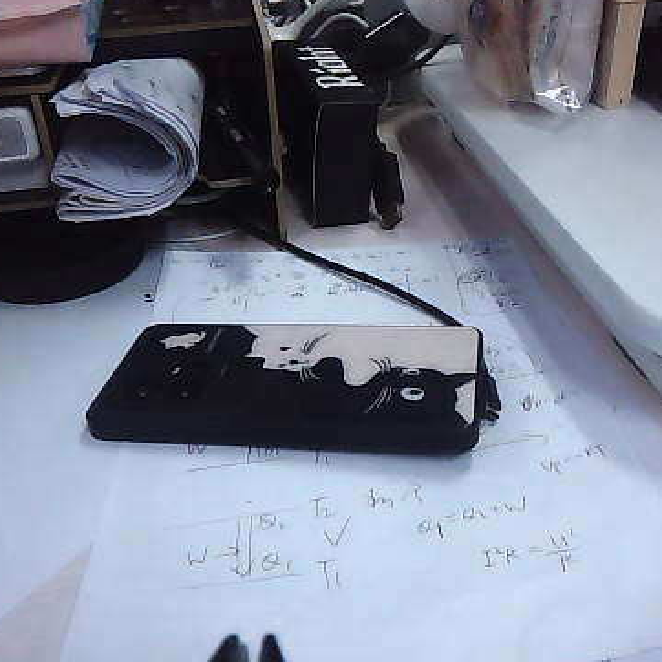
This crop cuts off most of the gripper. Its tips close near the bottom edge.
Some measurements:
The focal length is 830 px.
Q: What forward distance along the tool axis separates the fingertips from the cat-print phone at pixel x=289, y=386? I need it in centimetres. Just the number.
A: 23
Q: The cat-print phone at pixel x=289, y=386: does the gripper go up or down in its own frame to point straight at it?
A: down
